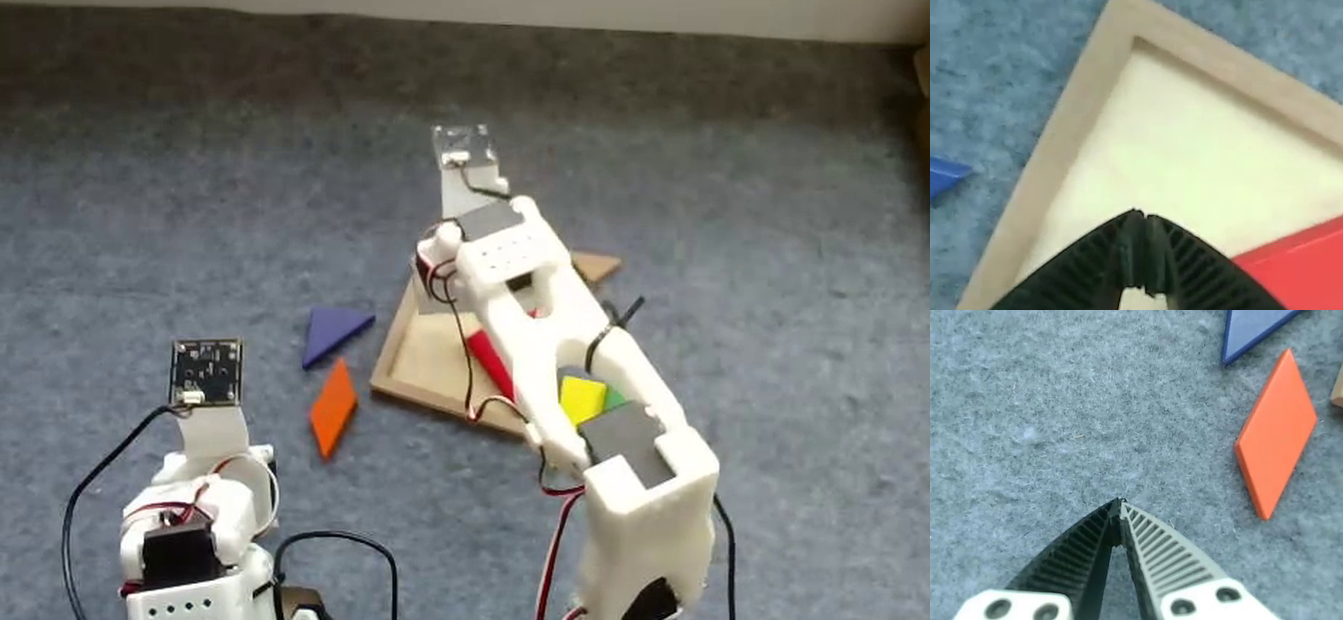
Pixel (1256, 27) has a depth from the camera of 5.1 in.
The depth of pixel (935, 108) exceeds that of pixel (1163, 24) by 0.9 in.
The vector from pixel (1122, 0) to the red triangle at (1328, 260) has a length of 3.5 in.
The distance from the camera to the red triangle at (1328, 260) is 5.2 in.
Along the camera's viewing axis, the tray at (1077, 124) is 5.4 in out.
